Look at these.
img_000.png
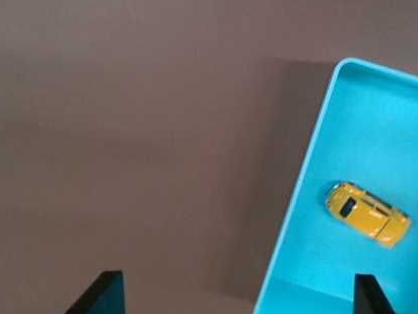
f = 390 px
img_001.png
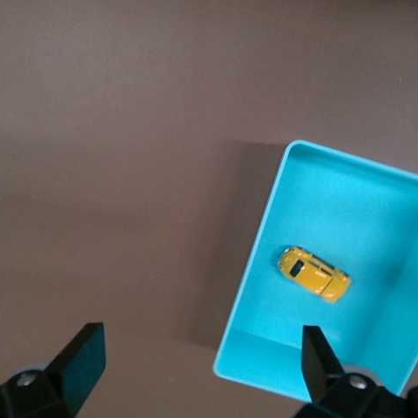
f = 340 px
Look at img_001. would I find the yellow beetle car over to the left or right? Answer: right
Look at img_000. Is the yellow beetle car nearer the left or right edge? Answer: right
